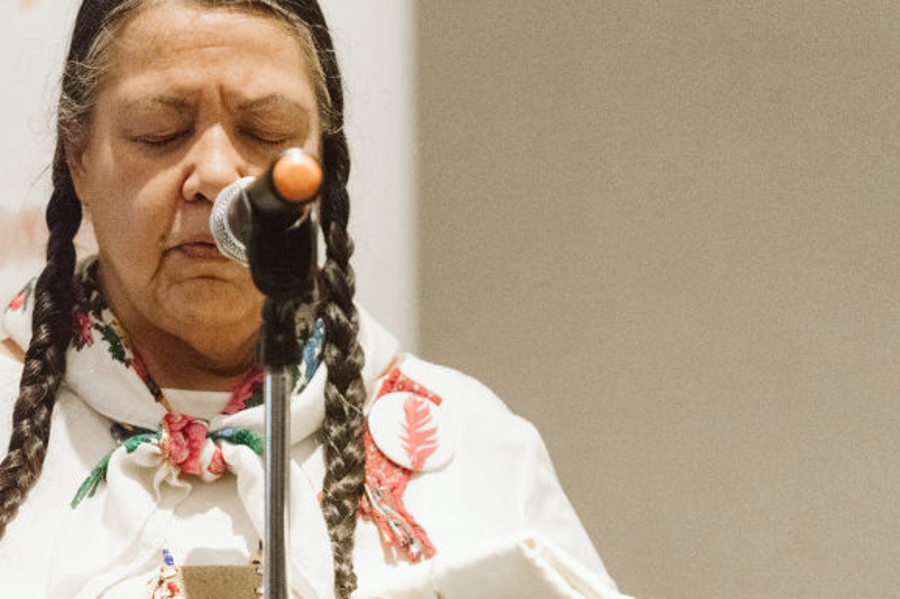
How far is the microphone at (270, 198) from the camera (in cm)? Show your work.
Edge pixels: (214, 243), (316, 160)
True size parallel to the image plane ≈ 7.7 cm
Size in pixels = √((316 − 214)² + (243 − 160)²) = 132 px
Focal length ≈ 5150 px
Depth = focal length × true size ÷ size in pixels = 5150 × 7.7 ÷ 132 = 300.4 cm
